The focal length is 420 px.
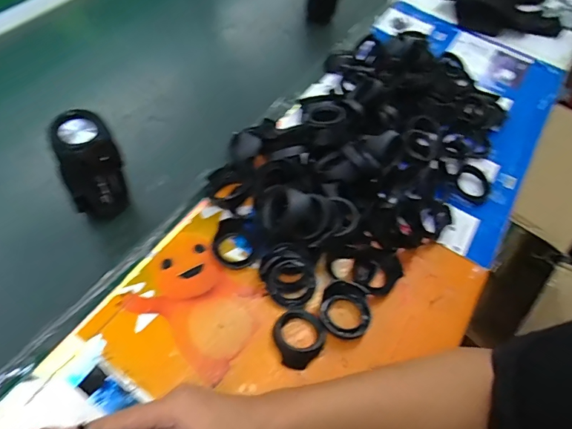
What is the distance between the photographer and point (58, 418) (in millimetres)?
420

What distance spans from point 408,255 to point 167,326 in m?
0.325

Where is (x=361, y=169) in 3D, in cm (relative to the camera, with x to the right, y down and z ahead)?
(9.9, -5.9, 55.4)

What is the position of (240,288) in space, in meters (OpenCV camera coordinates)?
(-0.055, 0.090, 0.516)

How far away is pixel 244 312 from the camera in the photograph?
502 mm

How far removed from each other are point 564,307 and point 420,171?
12.14 inches

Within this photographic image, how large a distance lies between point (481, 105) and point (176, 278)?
0.577 meters

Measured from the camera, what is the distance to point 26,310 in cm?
86.7

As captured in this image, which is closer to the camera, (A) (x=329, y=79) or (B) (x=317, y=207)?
(B) (x=317, y=207)

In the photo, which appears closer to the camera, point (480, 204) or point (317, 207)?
point (317, 207)

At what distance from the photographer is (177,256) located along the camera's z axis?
53.7 centimetres

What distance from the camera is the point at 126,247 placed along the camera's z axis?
58.6 centimetres

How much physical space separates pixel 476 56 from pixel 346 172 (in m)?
0.508

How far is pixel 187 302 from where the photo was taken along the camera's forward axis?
50.0 cm

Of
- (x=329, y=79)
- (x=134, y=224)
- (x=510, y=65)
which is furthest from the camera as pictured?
(x=510, y=65)

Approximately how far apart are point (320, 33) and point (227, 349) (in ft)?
2.313

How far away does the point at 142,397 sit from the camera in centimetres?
43.8

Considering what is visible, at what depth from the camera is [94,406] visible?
431 millimetres

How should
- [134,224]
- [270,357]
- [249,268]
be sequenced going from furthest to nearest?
[134,224], [249,268], [270,357]

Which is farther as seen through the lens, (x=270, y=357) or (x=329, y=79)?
(x=329, y=79)

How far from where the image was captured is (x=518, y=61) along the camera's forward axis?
86.5 cm

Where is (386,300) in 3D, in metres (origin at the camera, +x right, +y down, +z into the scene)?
(0.125, 0.108, 0.527)

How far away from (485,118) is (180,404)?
66.6 centimetres
